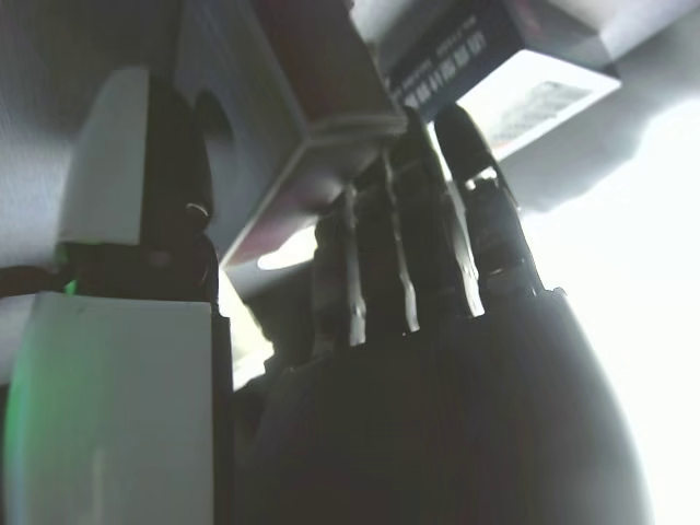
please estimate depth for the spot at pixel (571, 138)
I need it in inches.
18.5 in
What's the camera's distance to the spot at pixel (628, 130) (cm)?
43.6 cm
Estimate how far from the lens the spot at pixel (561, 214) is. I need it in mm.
525 mm
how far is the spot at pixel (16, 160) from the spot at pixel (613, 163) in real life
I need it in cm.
56.3 cm
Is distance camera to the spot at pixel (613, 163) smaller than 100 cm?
Yes
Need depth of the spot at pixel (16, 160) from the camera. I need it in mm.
132 mm
